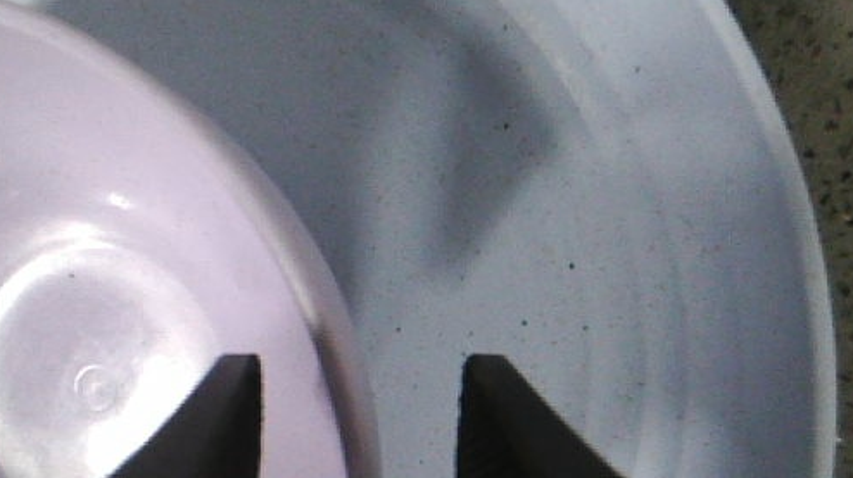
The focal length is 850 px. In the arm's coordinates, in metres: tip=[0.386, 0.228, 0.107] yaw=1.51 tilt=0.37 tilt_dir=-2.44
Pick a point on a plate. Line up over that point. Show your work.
Plate: pixel (451, 28)
Going straight down, the gripper lands at: (367, 422)
Gap right in the picture: about 0.007 m
Gap up in the picture: about 0.058 m
Picture right, in the arm's axes = (cos(yaw), sin(yaw)) = (cos(1.51), sin(1.51)) = (0.061, 0.998)
Picture up, in the arm's axes = (-sin(yaw), cos(yaw)) = (-0.998, 0.061)
Move = gap right * picture right + gap up * picture up = 0.007 * (0.061, 0.998) + 0.058 * (-0.998, 0.061) = (-0.057, 0.011) m
Goal = tip + move = (0.386, 0.228) + (-0.057, 0.011) = (0.329, 0.239) m
Length of the move = sqrt((-0.057)^2 + 0.011^2) = 0.058 m
Lined up before moving (within 0.02 m)? 0.058 >= 0.02, so no
